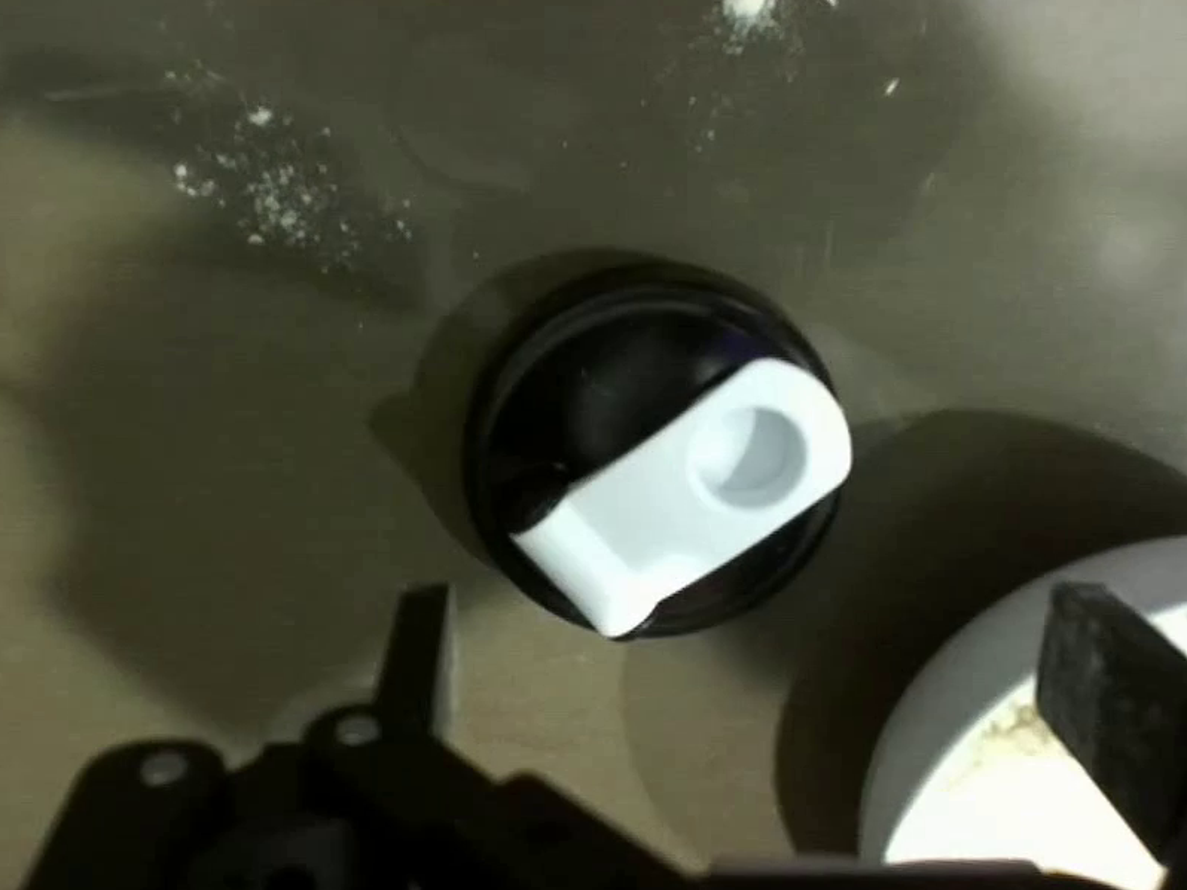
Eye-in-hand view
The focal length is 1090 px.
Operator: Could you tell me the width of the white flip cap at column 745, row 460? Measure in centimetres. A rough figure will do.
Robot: Around 3 cm across.
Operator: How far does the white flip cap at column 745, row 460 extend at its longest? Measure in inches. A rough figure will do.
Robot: It's about 3 in long.
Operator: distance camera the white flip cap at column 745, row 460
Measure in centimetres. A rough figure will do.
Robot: That's 26 cm.
